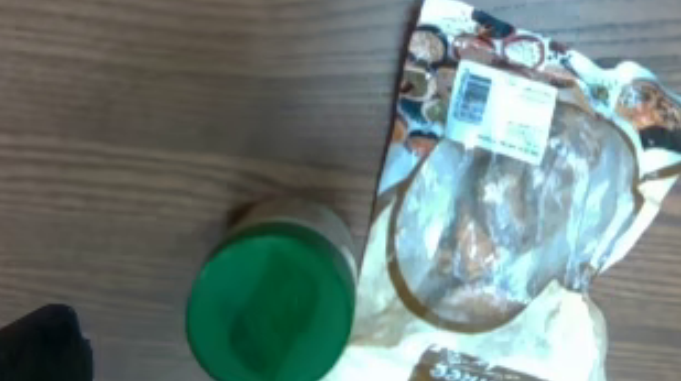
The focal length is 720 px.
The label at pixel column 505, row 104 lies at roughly 34.0 centimeters from the camera.
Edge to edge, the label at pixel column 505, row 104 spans 4.8 centimeters.
